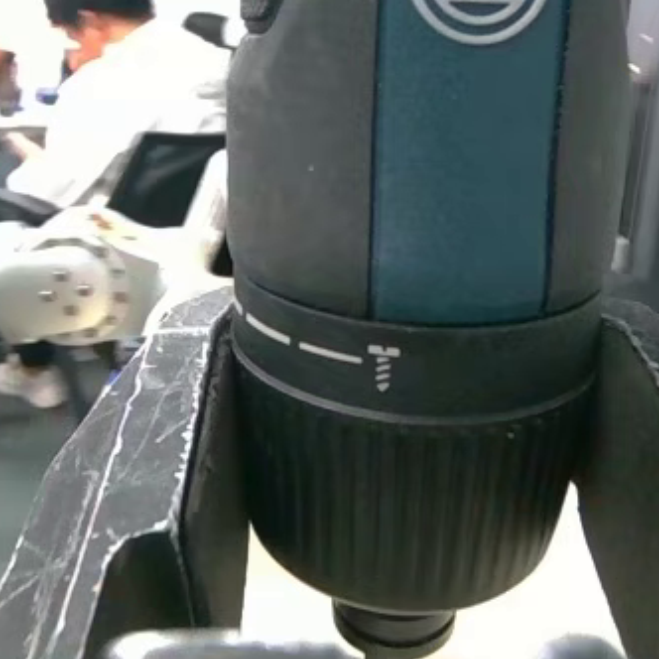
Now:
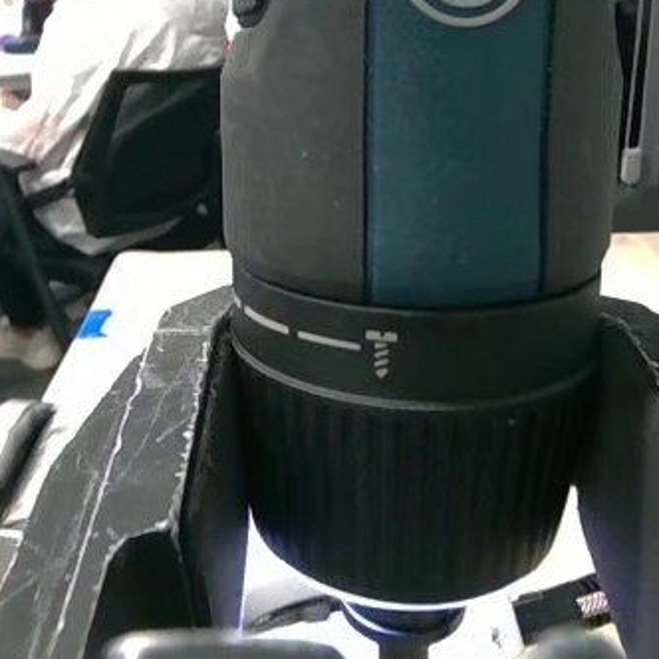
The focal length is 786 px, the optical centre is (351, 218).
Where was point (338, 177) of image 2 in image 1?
moved
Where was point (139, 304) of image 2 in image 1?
hidden
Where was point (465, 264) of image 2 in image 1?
moved
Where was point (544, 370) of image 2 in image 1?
on the gripper
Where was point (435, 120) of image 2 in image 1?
moved
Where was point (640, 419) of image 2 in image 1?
on the gripper
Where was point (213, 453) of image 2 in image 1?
on the gripper
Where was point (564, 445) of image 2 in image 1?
on the gripper
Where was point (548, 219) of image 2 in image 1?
on the gripper
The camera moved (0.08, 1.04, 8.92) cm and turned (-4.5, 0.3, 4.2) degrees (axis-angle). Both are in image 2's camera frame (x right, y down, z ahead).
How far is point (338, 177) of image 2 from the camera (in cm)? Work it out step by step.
Match in image 1: it moved, so can't triangulate
Estimated depth ≈ 6.7 cm
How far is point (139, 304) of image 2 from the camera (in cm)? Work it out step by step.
Match in image 1: hidden, so can't triangulate
Estimated depth ≈ 55.3 cm
